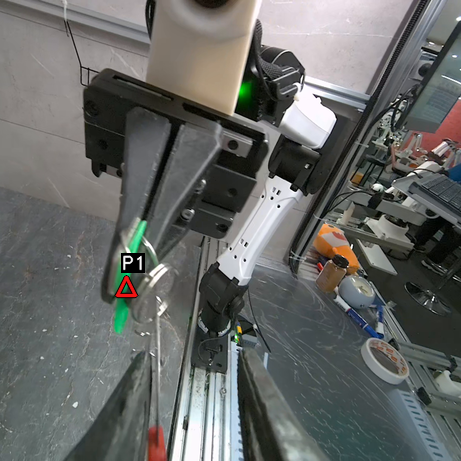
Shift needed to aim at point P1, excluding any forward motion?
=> 2.4 cm to the left, 2.6 cm up.
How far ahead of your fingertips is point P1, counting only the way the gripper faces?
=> 1.2 cm.
